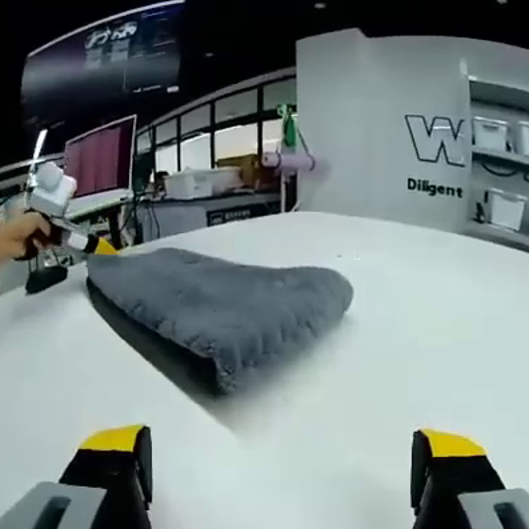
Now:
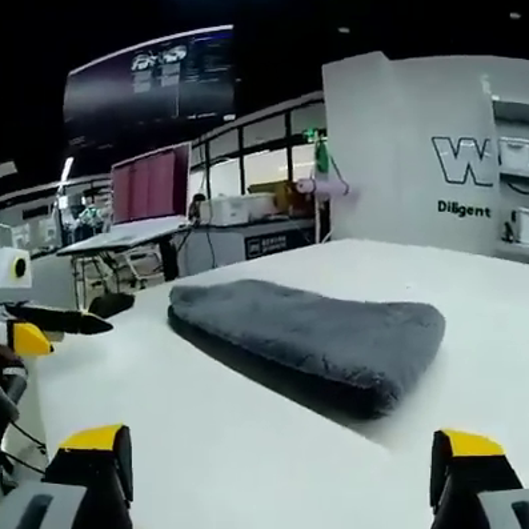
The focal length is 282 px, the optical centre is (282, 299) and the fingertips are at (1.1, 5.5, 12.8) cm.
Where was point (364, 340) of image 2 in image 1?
[239, 306]
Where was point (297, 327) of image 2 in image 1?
[181, 293]
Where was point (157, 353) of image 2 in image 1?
[68, 323]
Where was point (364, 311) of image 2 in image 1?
[255, 276]
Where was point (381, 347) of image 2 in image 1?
[254, 313]
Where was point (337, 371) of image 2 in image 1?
[181, 336]
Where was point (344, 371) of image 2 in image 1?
[185, 336]
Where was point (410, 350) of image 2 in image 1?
[277, 317]
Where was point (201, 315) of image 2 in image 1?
[105, 283]
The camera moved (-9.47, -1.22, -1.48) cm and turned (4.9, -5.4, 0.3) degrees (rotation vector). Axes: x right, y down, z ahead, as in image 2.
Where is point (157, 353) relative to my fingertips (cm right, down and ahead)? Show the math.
Same point in image 1: (68, 323)
Lens distortion: too large to triangulate
Depth ≈ 32.6 cm
Right of the camera ≈ -15.6 cm
Down from the camera ≈ 6.8 cm
Offset = (right, down, depth) - fingertips = (-15.6, 6.8, 32.6) - (1.1, 5.5, 12.8) = (-16.7, 1.3, 19.8) cm
Would the fingertips close on that exact spot? no
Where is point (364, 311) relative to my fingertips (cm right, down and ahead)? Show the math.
Same point in image 1: (255, 276)
Lens distortion: small
Without the rotation = (255, 276) rotated by (-4.9, 5.4, -0.3) degrees = (282, 300)
Disparity in x = 282 - 364 = -82 px
Pixels from centre = 282 - 282 = 0 px
Depth = (focal length * move right - pixels from centre * move ahead) / disparity = (282 * (-9.47) - 0 * (-1.48)) / (-82) = (-2670.54 - 0) / (-82) = -2670.54 / (-82) = 32.6 cm
Right of the camera ≈ 9.8 cm
Down from the camera ≈ 1.4 cm
Offset = (right, down, depth) - fingertips = (9.8, 1.4, 32.6) - (1.1, 5.5, 12.8) = (8.7, -4.1, 19.8) cm
Would the fingertips close on that exact spot? no
